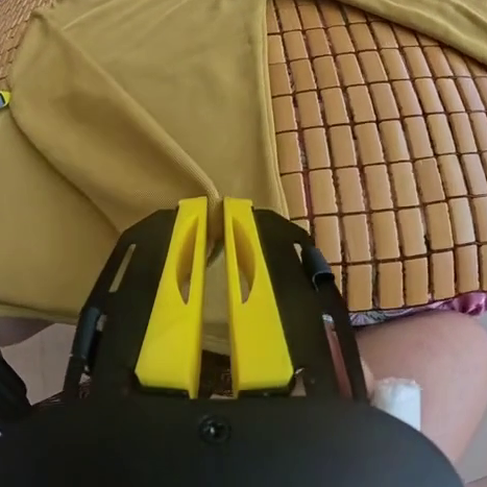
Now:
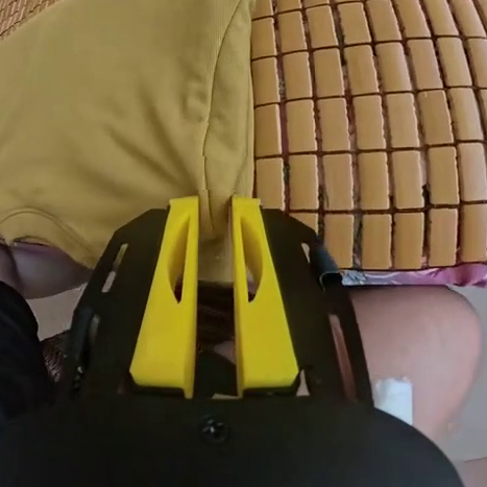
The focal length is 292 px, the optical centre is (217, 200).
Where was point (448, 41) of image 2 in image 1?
[436, 118]
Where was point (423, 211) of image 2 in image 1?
[426, 256]
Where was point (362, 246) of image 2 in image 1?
[379, 290]
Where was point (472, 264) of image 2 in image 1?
[469, 293]
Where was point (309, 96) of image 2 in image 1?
[328, 165]
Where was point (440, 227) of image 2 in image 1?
[440, 265]
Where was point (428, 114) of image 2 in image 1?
[423, 178]
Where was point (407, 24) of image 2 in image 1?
[401, 105]
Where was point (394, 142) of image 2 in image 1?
[399, 201]
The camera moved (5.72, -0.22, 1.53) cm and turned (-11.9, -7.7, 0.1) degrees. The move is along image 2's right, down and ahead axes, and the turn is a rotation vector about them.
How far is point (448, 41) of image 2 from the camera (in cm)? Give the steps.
Same point in image 1: (436, 118)
Lens distortion: too large to triangulate
Depth by eye ≈ 14.6 cm
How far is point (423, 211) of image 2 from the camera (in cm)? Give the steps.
Same point in image 1: (426, 256)
Lens distortion: too large to triangulate
Depth by eye ≈ 15.8 cm
